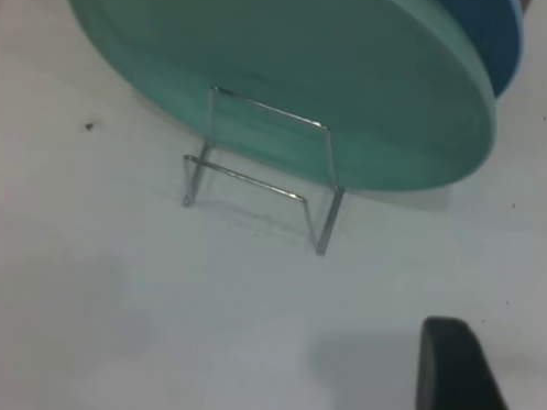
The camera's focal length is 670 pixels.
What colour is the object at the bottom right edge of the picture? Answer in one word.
Black
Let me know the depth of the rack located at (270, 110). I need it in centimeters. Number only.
37.4
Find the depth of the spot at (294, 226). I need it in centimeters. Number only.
39.8
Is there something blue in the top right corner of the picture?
Yes, there is.
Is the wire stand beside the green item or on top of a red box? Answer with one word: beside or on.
Beside
